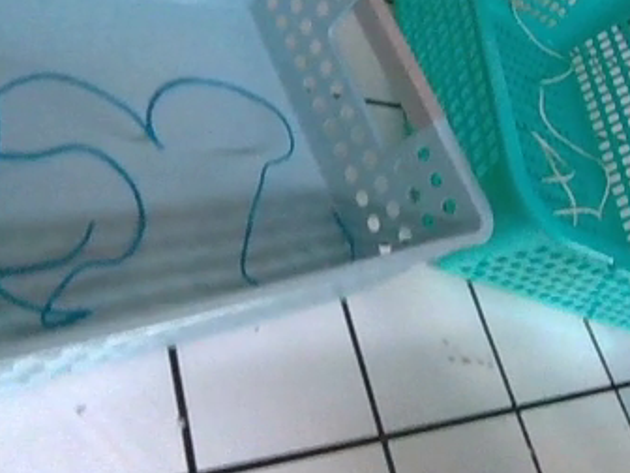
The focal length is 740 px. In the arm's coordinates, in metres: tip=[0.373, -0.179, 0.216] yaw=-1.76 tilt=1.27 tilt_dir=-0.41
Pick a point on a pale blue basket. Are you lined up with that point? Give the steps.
Pale blue basket: at (340, 106)
Spot straight below the gripper: below the image
Error right in the image ~ 0.123 m
Error up in the image ~ 0.244 m
Image right, in the arm's axes = (cos(yaw), sin(yaw)) = (cos(-1.76), sin(-1.76)) = (-0.188, -0.982)
Image up, in the arm's axes = (-sin(yaw), cos(yaw)) = (0.982, -0.188)
Move = error right * image right + error up * image up = 0.123 * (-0.188, -0.982) + 0.244 * (0.982, -0.188) = (0.216, -0.167) m
New position = tip + move = (0.373, -0.179) + (0.216, -0.167) = (0.589, -0.346) m
Length of the move = sqrt(0.216**2 + (-0.167)**2) = 0.273 m
Lined up (within 0.02 m)? 0.273 >= 0.02, so no
